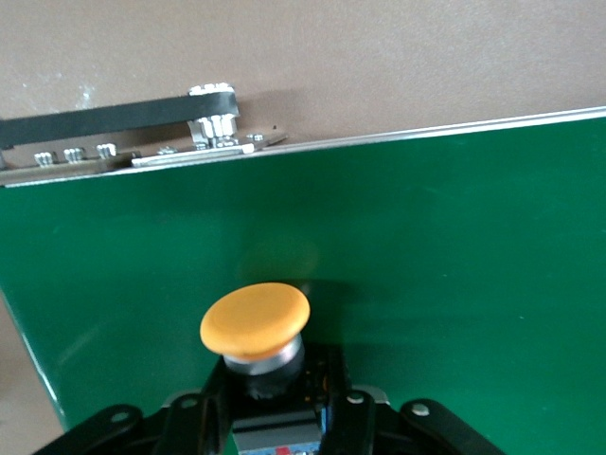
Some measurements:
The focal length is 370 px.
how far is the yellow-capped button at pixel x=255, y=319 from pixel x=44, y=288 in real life 0.106 m
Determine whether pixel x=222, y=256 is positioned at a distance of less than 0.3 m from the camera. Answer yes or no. Yes
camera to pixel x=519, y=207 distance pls 0.125 m
